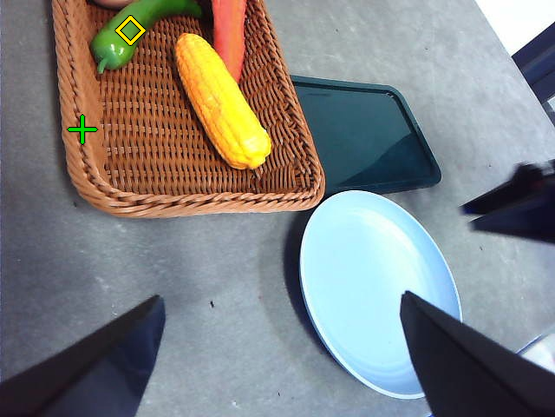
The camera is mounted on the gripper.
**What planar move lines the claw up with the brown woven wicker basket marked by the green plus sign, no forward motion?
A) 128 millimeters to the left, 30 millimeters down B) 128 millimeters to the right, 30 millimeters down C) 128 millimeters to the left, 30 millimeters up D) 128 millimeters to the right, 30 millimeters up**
C

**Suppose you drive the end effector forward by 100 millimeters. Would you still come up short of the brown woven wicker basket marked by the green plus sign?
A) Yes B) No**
A

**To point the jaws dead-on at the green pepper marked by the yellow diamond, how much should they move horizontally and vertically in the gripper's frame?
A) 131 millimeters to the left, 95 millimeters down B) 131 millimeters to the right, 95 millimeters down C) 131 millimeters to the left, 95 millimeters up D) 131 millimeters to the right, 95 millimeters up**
C

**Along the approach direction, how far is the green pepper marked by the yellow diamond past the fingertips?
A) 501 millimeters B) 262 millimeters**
B

